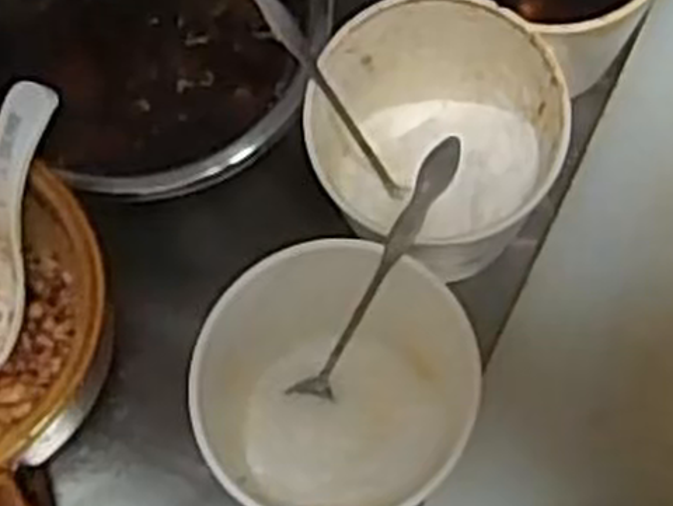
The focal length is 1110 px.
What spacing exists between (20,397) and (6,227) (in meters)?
0.071

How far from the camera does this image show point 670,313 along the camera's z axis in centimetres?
51.1

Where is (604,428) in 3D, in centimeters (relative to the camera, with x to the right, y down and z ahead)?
(12.0, 7.9, 48.7)

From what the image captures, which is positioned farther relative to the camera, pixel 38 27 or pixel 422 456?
pixel 38 27

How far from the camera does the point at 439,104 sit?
554 mm

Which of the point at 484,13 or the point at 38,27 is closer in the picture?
the point at 484,13

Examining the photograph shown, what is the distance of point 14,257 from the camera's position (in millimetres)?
505

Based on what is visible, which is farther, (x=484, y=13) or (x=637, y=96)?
(x=637, y=96)

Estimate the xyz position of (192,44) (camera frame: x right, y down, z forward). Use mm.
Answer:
(-67, -99, 548)

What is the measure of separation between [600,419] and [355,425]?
11.1cm

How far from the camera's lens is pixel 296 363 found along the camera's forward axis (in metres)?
0.525

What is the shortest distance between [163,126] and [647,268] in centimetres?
23.8

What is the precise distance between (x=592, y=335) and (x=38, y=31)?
11.93 inches

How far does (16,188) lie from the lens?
478 mm

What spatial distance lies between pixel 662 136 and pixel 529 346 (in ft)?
0.441

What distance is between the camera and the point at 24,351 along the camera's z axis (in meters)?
0.507

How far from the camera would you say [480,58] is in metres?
0.527

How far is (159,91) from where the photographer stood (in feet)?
1.791

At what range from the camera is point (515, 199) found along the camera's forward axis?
50.5 cm

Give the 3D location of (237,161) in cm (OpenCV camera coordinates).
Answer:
(-4.3, -4.0, 50.6)

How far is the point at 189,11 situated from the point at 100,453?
212mm
